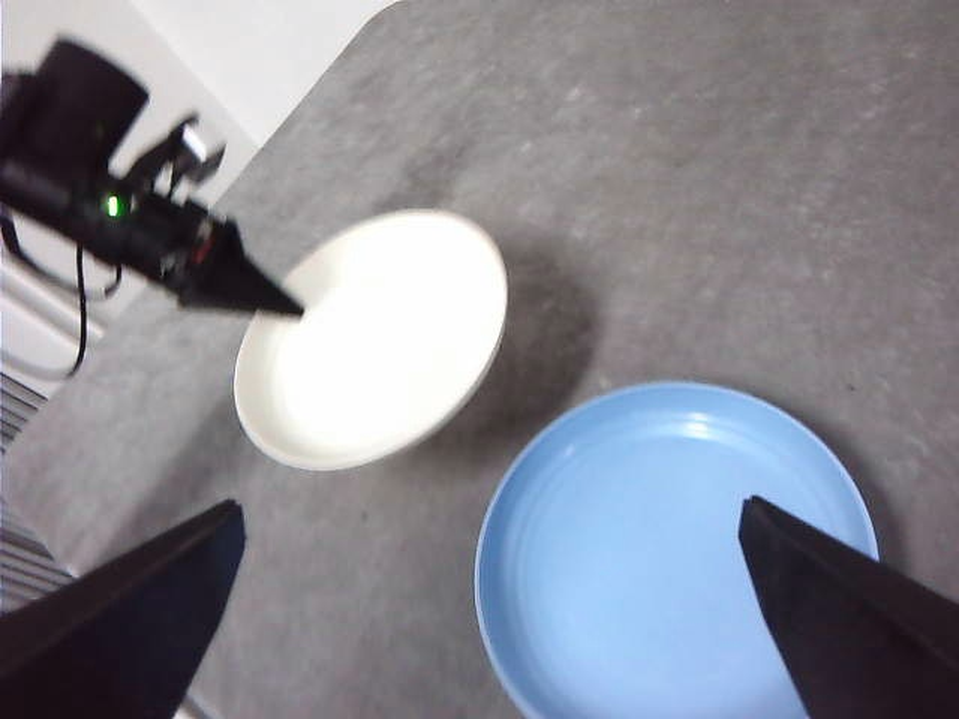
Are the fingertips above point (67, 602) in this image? yes
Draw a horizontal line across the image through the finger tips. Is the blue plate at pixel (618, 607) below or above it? below
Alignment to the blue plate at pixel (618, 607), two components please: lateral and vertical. 2.6 inches to the right and 7.0 inches down
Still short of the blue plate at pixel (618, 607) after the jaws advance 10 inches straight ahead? no
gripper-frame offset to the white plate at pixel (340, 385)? 4.1 inches to the left, 4.4 inches down and 12.6 inches forward
